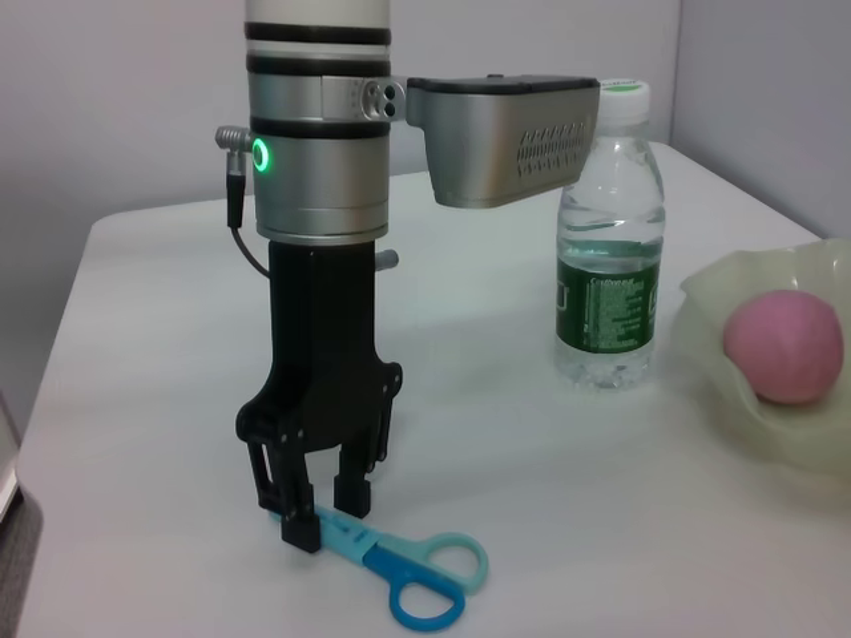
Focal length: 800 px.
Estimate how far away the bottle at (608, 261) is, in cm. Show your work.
Real size ~ 18.1 cm
Edges: (599, 387), (621, 82)
Size in pixels = sqrt((621 - 599)**2 + (387 - 82)**2) = 306 px
Depth = focal length * real size / size in pixels = 800 * 18.1 / 306 = 47.3 cm
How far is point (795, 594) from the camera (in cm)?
36.2
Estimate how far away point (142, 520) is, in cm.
42.5
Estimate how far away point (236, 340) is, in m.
0.578
